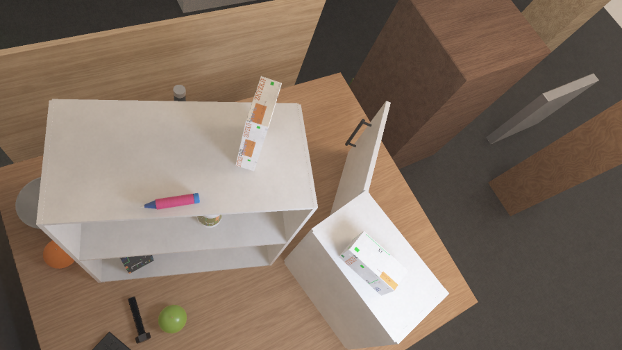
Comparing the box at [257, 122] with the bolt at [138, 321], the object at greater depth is the bolt.
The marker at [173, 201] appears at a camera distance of 0.708 m.
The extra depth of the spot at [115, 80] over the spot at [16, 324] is 0.338 m.
